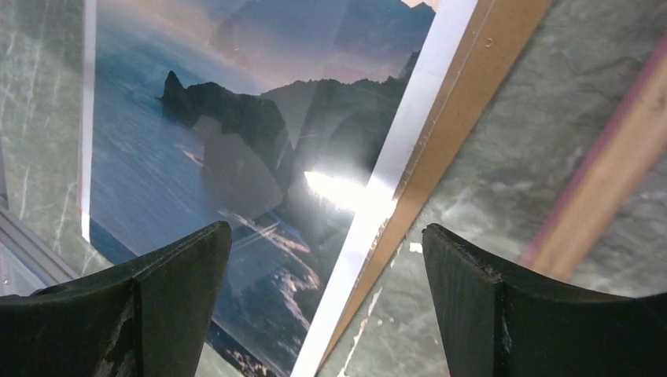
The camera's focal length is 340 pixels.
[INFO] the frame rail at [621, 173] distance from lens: 14.4 centimeters
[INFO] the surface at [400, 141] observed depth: 18.3 centimeters
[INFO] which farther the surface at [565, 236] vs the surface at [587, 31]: the surface at [565, 236]
